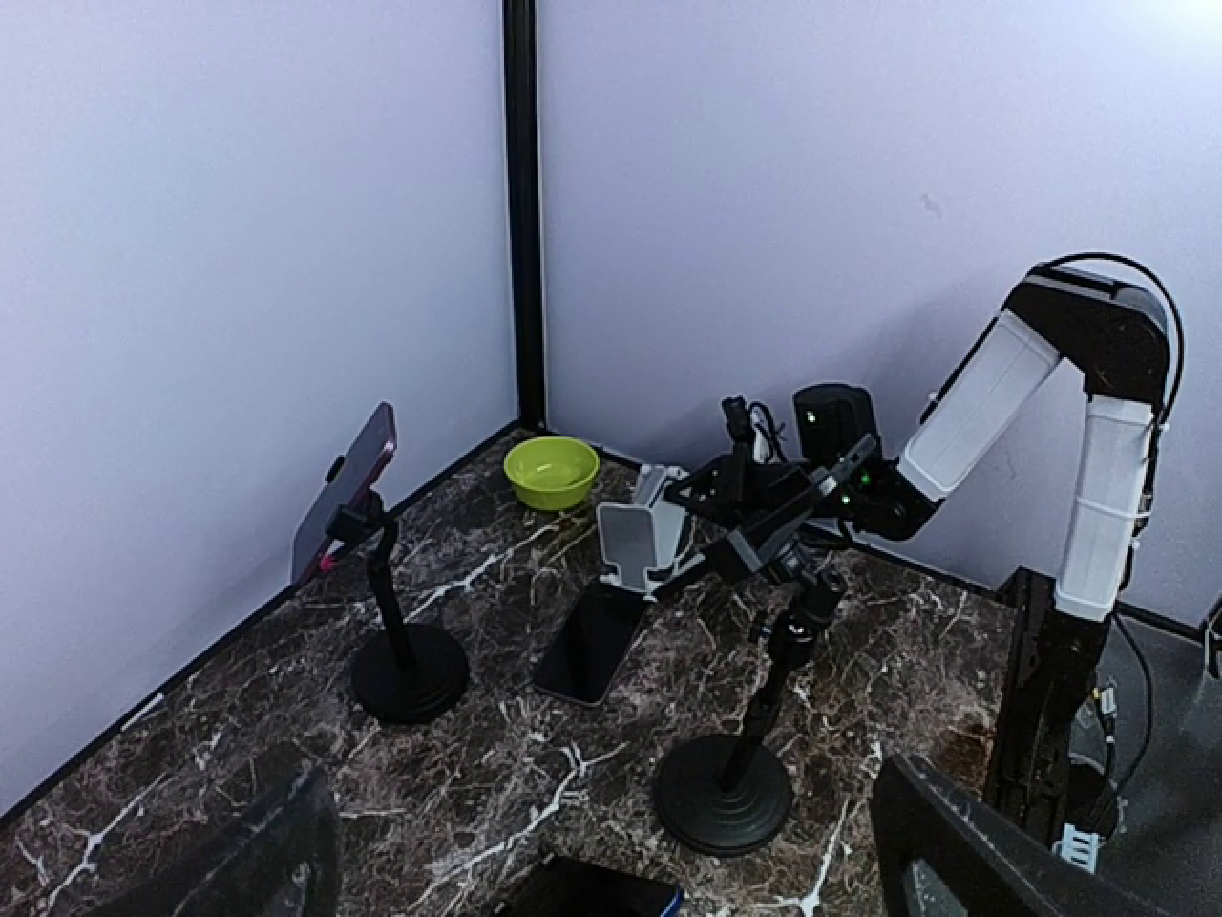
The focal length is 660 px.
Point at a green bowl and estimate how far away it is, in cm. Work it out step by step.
Pixel: (548, 469)
Edges: (506, 473), (596, 473)
Size in the image = 596 − 506 = 90 px
Actual size ≈ 11.0 cm
Depth = focal length × actual size ÷ size in the image = 660 × 11.0 ÷ 90 = 80.7 cm
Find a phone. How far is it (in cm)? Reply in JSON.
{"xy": [354, 472], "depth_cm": 44.9}
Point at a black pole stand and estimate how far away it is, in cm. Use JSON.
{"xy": [722, 793], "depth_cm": 46.6}
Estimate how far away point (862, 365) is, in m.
0.70
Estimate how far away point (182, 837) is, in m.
0.41
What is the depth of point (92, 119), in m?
0.36
